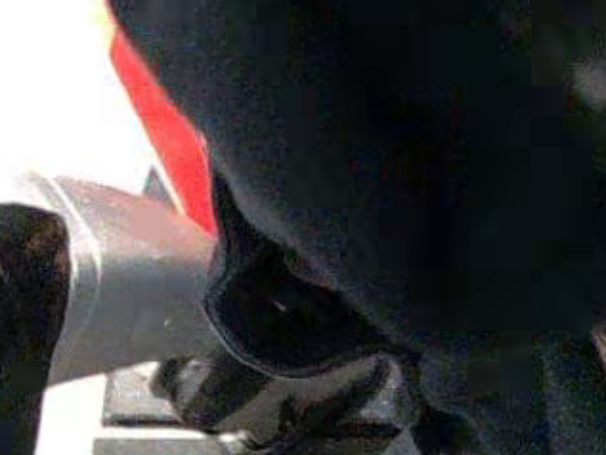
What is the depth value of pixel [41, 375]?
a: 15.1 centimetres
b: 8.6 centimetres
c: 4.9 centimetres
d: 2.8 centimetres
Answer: b
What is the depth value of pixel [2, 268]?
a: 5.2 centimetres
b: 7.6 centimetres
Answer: b
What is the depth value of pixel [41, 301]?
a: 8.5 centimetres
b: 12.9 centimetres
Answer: a
